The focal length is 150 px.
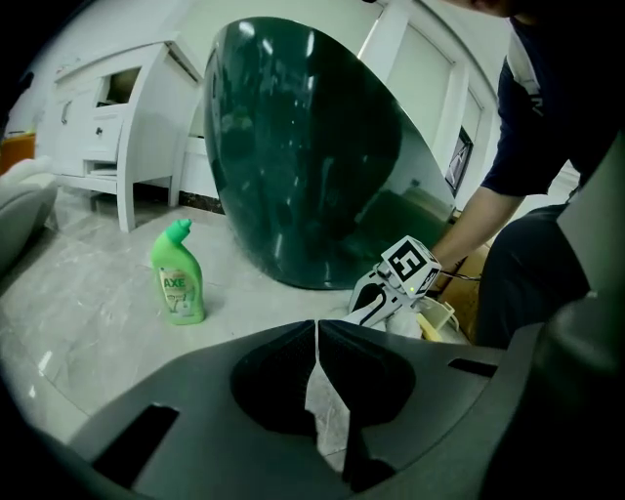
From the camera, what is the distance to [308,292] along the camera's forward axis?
0.491 m

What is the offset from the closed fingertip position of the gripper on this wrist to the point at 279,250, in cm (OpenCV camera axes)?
(-9.4, -5.3, 27.5)

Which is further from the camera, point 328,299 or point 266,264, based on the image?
point 328,299

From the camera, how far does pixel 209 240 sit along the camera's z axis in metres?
0.550

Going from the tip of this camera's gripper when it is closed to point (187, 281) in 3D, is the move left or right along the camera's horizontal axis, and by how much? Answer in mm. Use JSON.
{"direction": "left", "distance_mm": 222}

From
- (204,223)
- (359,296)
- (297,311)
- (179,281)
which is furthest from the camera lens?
(204,223)

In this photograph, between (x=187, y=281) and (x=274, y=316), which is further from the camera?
(x=274, y=316)

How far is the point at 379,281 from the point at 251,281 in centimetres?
36.7

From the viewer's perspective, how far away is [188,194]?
2.363 ft

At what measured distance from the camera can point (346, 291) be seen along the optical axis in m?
0.559

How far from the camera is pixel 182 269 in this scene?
191mm

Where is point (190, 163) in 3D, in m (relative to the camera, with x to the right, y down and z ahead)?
(-0.718, -0.514, 0.649)

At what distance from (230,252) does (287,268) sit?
0.277 meters

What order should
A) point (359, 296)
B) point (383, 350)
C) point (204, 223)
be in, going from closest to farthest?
point (383, 350)
point (359, 296)
point (204, 223)

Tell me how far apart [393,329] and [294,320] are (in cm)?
31.7

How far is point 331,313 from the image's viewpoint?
431 mm

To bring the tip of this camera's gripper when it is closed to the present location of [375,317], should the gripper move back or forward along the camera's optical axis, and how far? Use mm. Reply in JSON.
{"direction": "forward", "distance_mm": 143}

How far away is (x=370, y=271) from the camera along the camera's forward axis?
11.66 inches

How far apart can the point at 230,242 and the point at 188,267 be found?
1.415 feet

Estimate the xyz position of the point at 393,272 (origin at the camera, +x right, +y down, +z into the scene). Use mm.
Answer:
(138, 39, 233)

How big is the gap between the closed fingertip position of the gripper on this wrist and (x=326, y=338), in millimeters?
18

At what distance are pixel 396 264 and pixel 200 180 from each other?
103.8cm

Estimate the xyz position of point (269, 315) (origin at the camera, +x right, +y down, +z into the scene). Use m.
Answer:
(-0.112, 0.169, 0.354)

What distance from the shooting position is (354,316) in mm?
270

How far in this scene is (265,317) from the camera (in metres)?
0.344

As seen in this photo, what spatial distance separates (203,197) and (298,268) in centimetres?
80.1

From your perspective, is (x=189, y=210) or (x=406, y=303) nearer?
(x=406, y=303)
